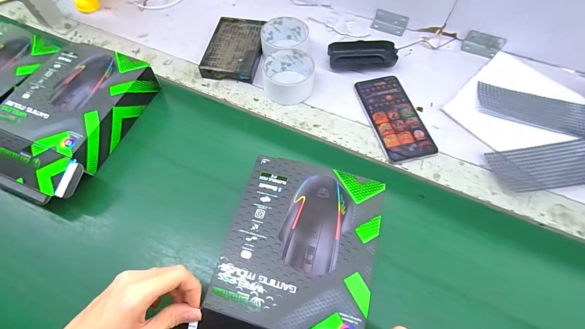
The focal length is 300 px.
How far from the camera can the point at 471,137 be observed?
45.0cm

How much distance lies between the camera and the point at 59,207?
0.389 meters

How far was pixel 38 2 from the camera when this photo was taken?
0.519 m

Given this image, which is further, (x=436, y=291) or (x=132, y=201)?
(x=132, y=201)

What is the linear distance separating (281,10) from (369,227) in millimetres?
462

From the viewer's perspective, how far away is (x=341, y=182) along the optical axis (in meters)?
0.355

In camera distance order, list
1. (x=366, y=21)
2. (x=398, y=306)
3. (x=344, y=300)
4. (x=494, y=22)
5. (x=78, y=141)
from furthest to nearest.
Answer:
(x=494, y=22) > (x=366, y=21) > (x=78, y=141) > (x=398, y=306) > (x=344, y=300)

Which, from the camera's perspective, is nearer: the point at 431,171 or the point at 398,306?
the point at 398,306

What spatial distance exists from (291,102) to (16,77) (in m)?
0.420

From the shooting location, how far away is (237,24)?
547 millimetres

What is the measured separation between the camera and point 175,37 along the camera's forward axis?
1.837 feet

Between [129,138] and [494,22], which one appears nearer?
[129,138]

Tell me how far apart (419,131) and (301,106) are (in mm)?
180

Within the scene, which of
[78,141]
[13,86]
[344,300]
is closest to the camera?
[344,300]

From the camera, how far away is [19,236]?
1.232 ft

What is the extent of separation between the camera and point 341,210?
1.116 ft

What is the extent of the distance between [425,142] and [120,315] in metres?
0.420

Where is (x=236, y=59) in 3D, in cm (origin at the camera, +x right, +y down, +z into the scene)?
(-9.7, -18.1, 51.1)

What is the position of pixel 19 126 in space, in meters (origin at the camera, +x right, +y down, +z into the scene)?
(-0.373, -0.052, 0.386)

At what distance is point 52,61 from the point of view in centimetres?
44.4

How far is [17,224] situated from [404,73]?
24.39 inches

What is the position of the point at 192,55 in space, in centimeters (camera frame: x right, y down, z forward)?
(-18.2, -19.9, 53.5)
